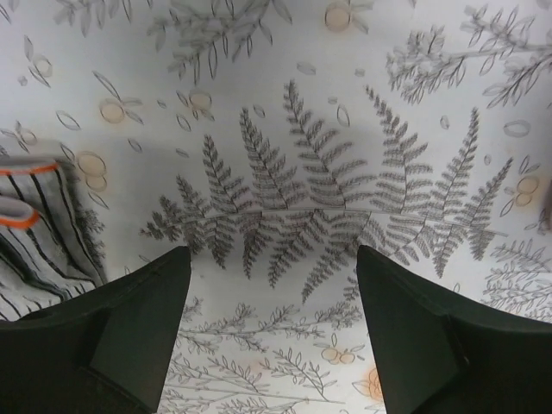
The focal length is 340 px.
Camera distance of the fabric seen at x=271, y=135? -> 13.2 centimetres
